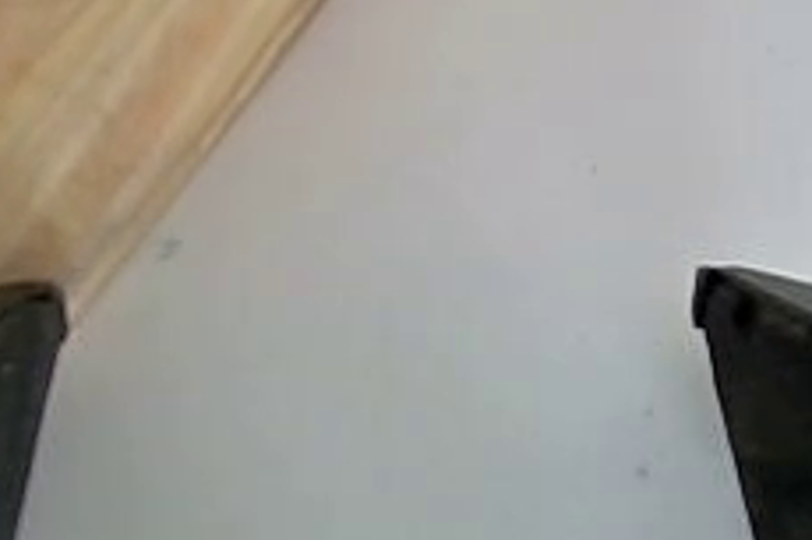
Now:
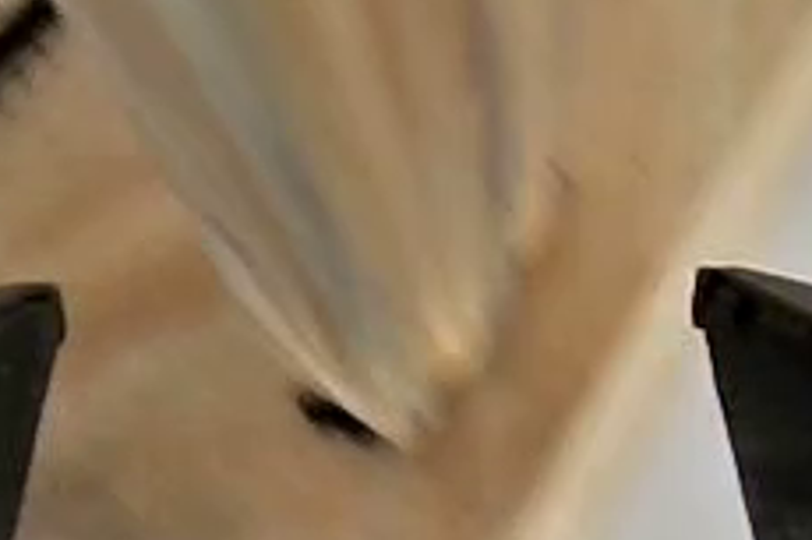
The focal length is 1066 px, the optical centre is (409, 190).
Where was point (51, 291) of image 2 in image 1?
on the gripper
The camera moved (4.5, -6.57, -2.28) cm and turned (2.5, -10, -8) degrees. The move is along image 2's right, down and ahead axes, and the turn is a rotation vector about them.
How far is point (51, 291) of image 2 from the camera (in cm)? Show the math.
Same point in image 1: it moves with the camera, so can't triangulate
Depth ~ 9.3 cm
